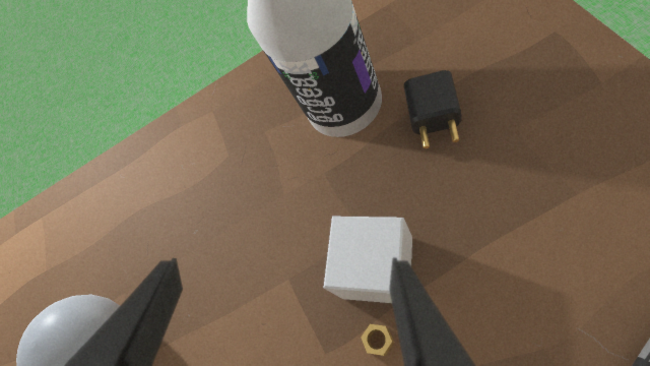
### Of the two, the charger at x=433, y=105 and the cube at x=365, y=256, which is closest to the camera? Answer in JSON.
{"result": "cube"}

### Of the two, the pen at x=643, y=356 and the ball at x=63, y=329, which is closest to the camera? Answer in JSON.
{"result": "pen"}

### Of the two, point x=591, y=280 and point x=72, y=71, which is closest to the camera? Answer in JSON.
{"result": "point x=591, y=280"}

